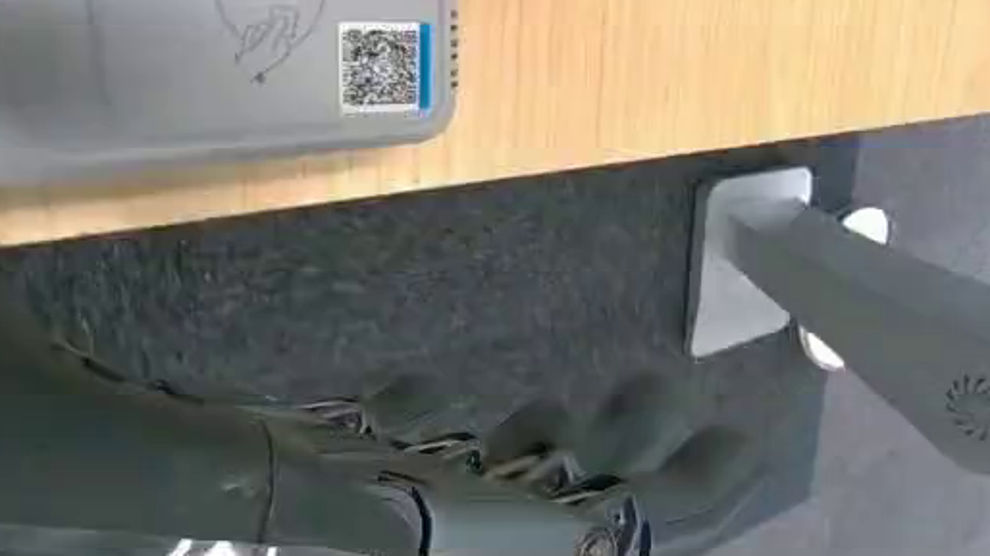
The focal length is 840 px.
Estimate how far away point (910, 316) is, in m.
1.199
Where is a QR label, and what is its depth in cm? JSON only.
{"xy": [376, 45], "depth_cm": 20.5}
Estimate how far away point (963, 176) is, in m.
1.949
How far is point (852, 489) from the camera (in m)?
2.043
